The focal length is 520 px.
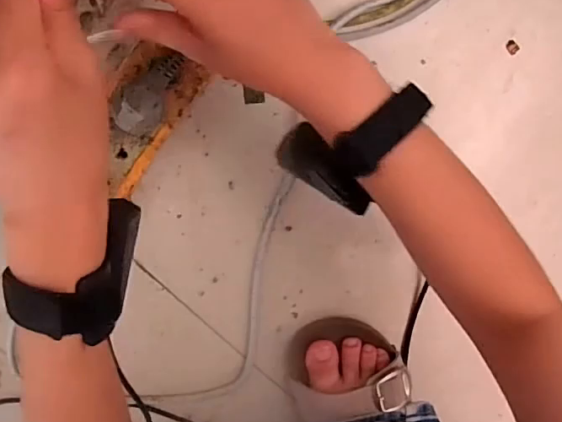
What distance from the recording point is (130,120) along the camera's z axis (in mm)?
333

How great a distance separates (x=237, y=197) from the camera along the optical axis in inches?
16.38

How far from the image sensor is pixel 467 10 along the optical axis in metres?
0.412

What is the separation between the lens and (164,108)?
357mm

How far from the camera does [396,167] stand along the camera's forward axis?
28.1 cm

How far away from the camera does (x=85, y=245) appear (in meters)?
0.224

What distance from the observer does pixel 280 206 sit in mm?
422

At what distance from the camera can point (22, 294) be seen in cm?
22.1

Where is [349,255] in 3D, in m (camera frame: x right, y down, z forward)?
(0.059, 0.038, 0.443)

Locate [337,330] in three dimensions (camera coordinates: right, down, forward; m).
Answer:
(0.048, 0.102, 0.435)

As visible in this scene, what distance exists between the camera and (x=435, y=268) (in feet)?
0.975
